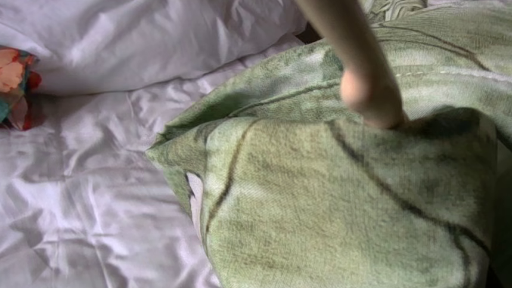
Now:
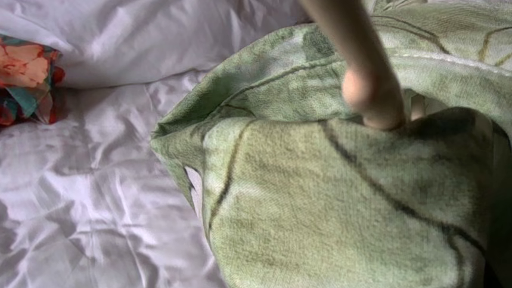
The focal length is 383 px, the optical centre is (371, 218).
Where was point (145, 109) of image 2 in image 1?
[125, 116]
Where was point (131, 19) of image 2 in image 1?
[113, 26]
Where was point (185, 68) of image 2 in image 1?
[169, 76]
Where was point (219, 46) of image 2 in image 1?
[204, 55]
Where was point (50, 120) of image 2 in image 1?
[24, 126]
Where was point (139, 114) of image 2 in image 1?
[119, 121]
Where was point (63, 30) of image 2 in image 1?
[41, 35]
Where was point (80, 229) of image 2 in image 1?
[46, 239]
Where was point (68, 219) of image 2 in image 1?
[34, 228]
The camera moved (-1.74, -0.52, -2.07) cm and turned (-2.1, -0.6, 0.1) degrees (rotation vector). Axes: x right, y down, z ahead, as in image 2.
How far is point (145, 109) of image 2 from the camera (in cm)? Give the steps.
In image 1: (125, 116)
Lens distortion: small
With the camera's turn undone = (125, 116) rotated by (2.1, 0.6, -0.1) degrees = (128, 102)
Shift in x = 128 - 145 = -17 px
Pixels from centre = 128 - 371 = -243 px
Depth = (focal length * move right - pixels from centre * move ahead) / shift = (383 * (-1.74) - (-243) * (-2.07)) / (-17) = (-666.42 - 503.01) / (-17) = -1169.43 / (-17) = 68.8 cm
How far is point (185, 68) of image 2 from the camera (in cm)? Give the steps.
In image 1: (169, 76)
Lens distortion: small
With the camera's turn undone = (169, 76) rotated by (2.1, 0.6, -0.1) degrees = (171, 61)
Shift in x = 171 - 185 = -14 px
Pixels from centre = 171 - 371 = -200 px
Depth = (focal length * move right - pixels from centre * move ahead) / shift = (383 * (-1.74) - (-200) * (-2.07)) / (-14) = (-666.42 - 414) / (-14) = -1080.42 / (-14) = 77.2 cm
